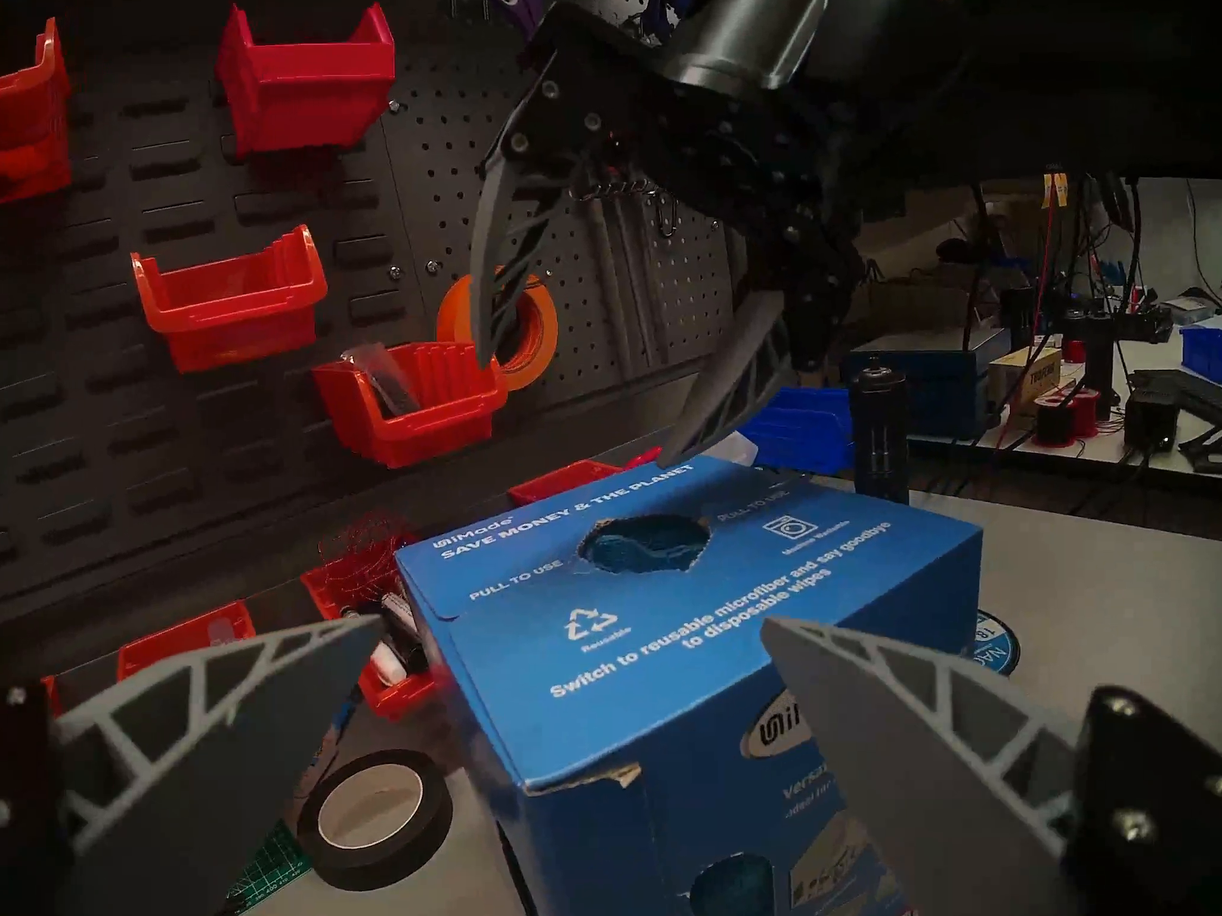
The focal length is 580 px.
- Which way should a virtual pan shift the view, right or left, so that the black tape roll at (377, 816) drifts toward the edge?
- right
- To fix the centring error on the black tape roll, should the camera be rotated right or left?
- left
